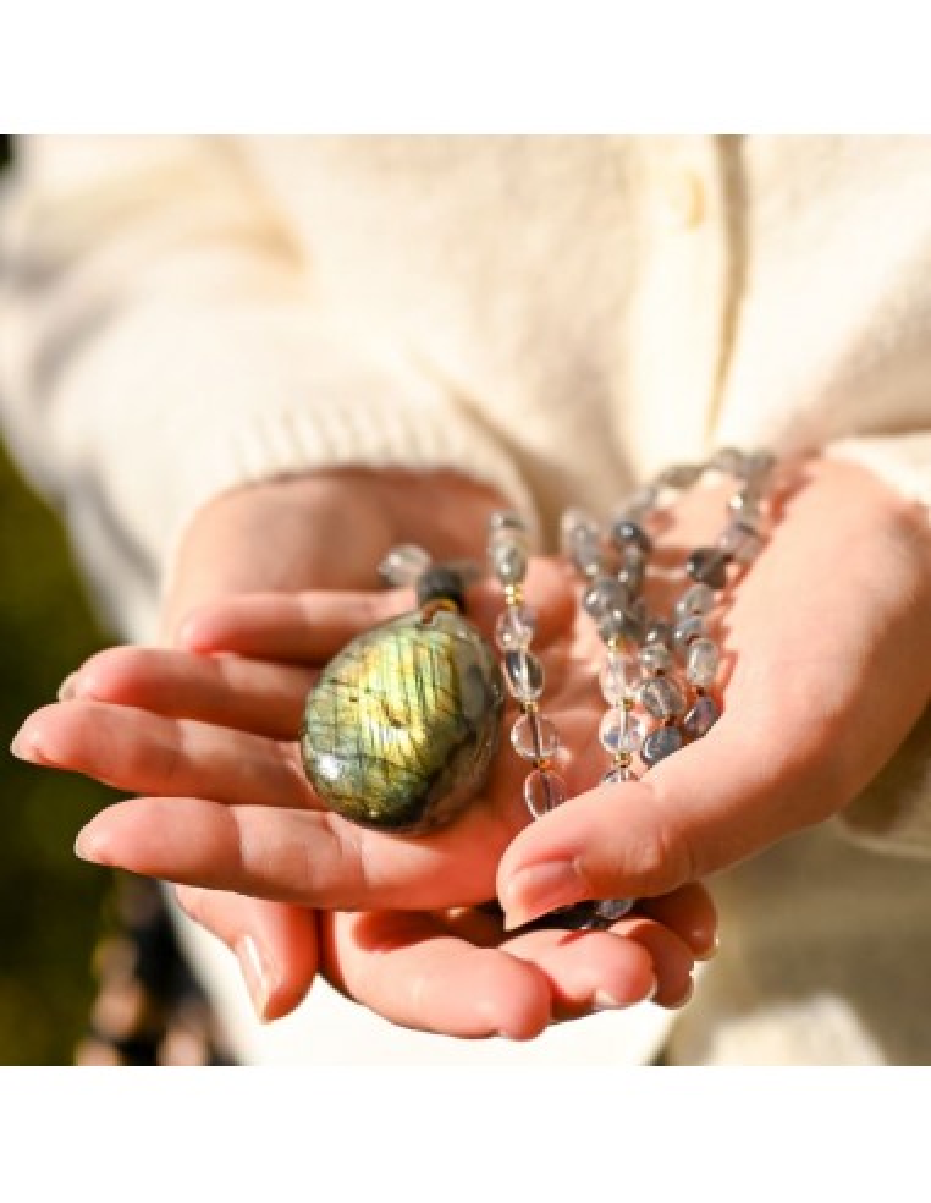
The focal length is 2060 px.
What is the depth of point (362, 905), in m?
0.390
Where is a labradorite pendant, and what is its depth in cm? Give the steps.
Position in the image: (404, 722)
Endpoints: (353, 820), (463, 619)
Size in the image = √((463 − 353)² + (820 − 619)²) = 229 px
Actual size ≈ 4.6 cm
Depth = focal length × actual size / size in the image = 2060 × 4.6 / 229 = 41.4 cm
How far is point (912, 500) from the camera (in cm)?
44.0
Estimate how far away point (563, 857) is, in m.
0.362
